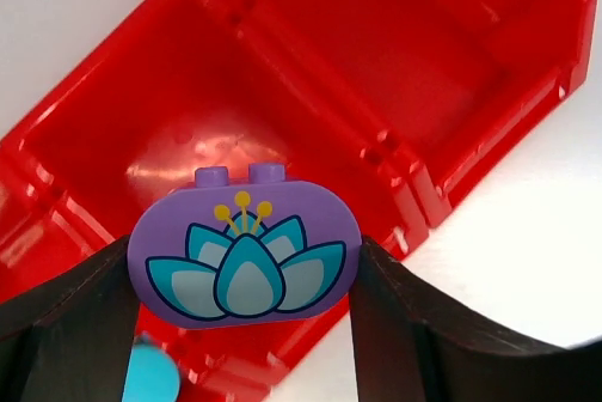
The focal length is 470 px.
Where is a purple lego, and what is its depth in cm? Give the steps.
Pixel: (223, 253)
Edge pixels: (128, 254), (359, 236)
Span in pixels = √((359 − 128)² + (254 − 236)²) = 232 px
Physical span ≈ 6.1 cm
Distance from the camera = focal length × physical span ÷ span in pixels = 470 × 6.1 ÷ 232 = 12.4 cm
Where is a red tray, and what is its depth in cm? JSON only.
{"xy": [373, 46], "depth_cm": 28.2}
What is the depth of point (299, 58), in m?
0.206
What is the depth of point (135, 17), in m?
0.208
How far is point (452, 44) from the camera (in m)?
0.278
